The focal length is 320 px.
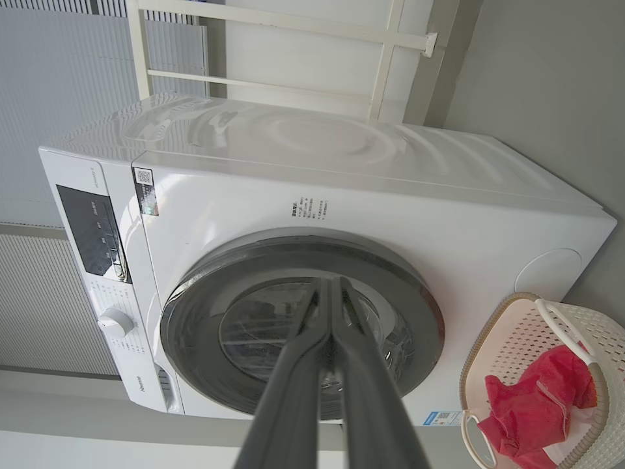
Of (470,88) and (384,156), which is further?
(470,88)

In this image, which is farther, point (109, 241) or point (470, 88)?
point (470, 88)

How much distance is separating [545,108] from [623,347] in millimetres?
466

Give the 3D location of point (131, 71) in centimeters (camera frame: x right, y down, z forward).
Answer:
(-63.2, -56.6, 110.3)

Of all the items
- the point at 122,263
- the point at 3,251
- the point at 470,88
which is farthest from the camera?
the point at 3,251

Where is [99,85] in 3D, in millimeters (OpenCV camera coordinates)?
(-756, -530, 1124)

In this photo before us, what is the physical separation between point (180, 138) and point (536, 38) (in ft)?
2.417

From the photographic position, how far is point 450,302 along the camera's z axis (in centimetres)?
50.2

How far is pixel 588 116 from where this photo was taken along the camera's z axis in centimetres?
50.3

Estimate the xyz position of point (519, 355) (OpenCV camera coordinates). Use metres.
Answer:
(0.357, 0.209, 0.538)

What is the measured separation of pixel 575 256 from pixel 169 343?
62.7cm

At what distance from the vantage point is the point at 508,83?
2.397ft

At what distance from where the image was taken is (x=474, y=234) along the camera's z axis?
0.432 meters

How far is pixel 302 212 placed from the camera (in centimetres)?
42.3

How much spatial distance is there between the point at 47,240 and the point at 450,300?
67.09 inches

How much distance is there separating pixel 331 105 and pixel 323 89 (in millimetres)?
62

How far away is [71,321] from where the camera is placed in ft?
5.597

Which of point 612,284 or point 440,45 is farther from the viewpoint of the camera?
point 440,45

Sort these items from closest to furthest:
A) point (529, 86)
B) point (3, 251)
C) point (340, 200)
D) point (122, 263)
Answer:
1. point (340, 200)
2. point (122, 263)
3. point (529, 86)
4. point (3, 251)

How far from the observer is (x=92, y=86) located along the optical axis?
1126 millimetres

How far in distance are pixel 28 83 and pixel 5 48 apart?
121 mm

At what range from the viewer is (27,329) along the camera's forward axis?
1.735 meters

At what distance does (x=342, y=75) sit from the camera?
3.633ft
